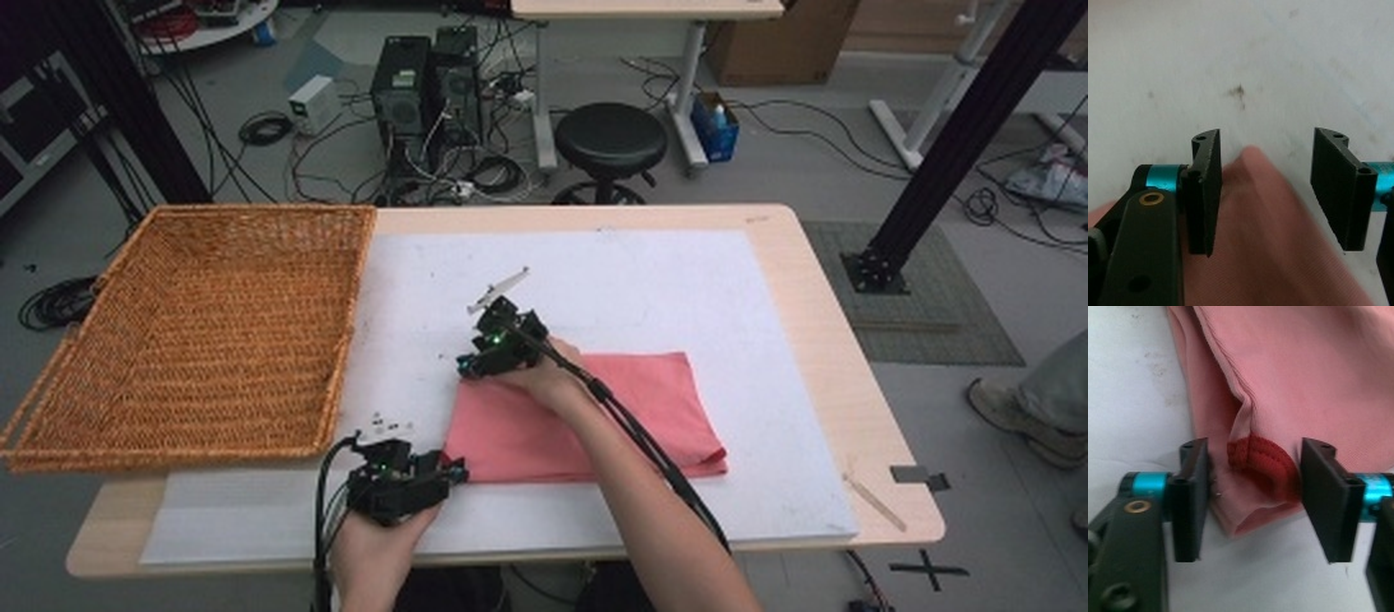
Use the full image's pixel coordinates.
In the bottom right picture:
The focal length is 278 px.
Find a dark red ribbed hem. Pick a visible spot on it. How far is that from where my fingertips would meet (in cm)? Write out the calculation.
Where the fingertips would meet: at (1255, 463), depth ~ 11.2 cm
Dark red ribbed hem: at (1263, 464), depth ~ 9.6 cm
Forward = object depth - fingertip depth = 9.6 - 11.2 = -1.6 cm
Right of the fingertips ~ 0.1 cm
Down from the fingertips ~ 0.0 cm
Total distance = sqrt(forward**2 + right**2 + down**2) = sqrt((-1.6)**2 + 0.1**2 + 0.0**2) = 1.6 cm
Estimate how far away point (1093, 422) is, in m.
0.107
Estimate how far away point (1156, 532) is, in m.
0.060
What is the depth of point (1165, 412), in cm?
11.9
